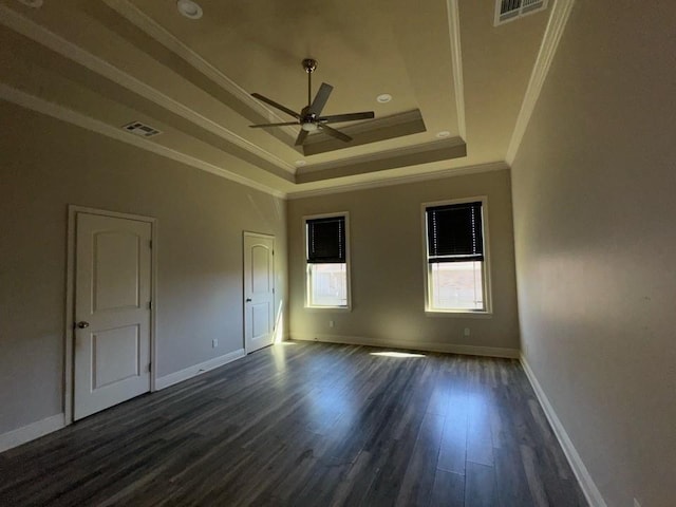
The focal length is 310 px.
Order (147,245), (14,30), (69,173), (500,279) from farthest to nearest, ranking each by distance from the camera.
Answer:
(500,279), (147,245), (69,173), (14,30)

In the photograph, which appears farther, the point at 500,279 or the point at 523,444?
the point at 500,279

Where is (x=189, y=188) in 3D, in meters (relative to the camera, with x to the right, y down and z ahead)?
(-2.12, -0.93, 4.37)

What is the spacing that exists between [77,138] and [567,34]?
431 cm

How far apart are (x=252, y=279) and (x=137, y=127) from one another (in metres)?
2.89

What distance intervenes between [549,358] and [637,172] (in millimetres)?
2132

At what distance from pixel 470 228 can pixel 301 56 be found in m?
3.66

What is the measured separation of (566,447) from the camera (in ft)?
7.53

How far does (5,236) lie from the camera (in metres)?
2.62

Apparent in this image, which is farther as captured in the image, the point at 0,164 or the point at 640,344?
the point at 0,164

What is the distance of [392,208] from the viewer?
5621 millimetres

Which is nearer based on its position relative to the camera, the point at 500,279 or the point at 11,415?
the point at 11,415

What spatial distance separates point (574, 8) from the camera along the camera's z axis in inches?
72.3

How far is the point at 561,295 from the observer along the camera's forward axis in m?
2.35

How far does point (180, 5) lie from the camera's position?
7.61 ft

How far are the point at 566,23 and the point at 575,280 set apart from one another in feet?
5.44

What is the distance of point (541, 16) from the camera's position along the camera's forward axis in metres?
2.06

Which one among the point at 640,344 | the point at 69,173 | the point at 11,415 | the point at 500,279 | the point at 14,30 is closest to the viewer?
the point at 640,344

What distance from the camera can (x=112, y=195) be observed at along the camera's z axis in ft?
11.3

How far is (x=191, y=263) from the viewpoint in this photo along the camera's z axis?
14.3 feet

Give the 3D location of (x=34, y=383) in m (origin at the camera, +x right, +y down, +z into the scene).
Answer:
(-2.72, 1.17, 2.75)

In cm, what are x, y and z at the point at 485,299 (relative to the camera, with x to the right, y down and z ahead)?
(240, 75, 500)

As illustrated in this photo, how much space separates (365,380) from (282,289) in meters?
2.93
